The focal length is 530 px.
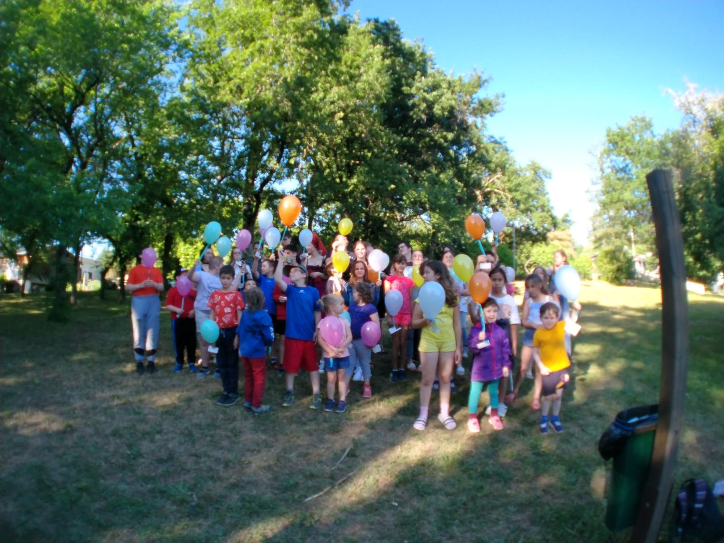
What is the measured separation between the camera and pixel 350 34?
1891 cm

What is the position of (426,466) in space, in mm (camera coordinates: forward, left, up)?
(4984, -615, -1841)

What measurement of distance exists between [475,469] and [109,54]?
38.4 ft

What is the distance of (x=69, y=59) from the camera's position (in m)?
11.0

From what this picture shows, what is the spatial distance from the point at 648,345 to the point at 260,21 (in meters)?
13.5

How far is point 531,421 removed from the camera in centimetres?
601

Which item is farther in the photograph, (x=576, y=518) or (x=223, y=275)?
(x=223, y=275)

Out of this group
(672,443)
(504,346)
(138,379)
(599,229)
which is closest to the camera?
(672,443)

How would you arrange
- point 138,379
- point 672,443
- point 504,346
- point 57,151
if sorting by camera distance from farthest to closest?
1. point 57,151
2. point 138,379
3. point 504,346
4. point 672,443

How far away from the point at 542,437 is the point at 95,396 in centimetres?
532

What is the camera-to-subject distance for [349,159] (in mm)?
19438

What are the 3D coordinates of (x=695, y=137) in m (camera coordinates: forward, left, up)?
(13.20, -8.35, 3.35)

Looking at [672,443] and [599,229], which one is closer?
[672,443]

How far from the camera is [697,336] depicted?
1120 centimetres

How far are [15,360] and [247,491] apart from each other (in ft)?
19.3

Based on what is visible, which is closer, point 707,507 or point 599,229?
point 707,507

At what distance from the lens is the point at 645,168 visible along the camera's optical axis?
133 ft

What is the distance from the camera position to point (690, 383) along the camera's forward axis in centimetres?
750

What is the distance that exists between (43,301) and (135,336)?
13011 millimetres

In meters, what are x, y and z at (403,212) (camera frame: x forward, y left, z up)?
(20.19, -1.59, 2.25)

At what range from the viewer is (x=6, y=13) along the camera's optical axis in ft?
28.3

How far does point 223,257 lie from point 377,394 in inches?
123

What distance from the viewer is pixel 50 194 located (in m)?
8.99
